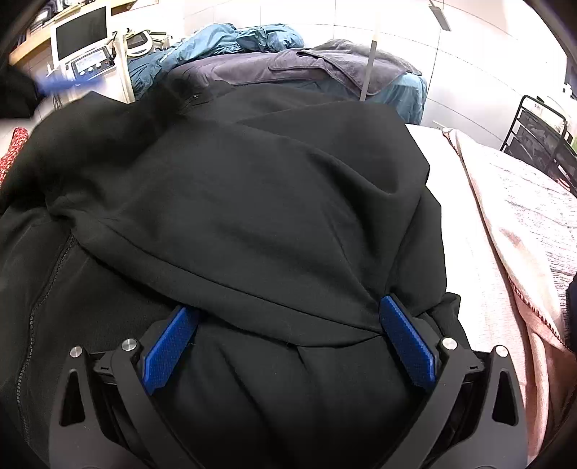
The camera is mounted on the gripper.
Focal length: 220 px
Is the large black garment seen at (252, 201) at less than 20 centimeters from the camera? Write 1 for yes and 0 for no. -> 1
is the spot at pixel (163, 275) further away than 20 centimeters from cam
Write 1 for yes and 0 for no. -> 0
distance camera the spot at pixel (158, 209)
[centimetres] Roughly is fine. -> 10 centimeters
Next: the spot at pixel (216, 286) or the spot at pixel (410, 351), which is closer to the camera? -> the spot at pixel (410, 351)
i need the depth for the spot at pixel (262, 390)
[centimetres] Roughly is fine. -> 7 centimeters
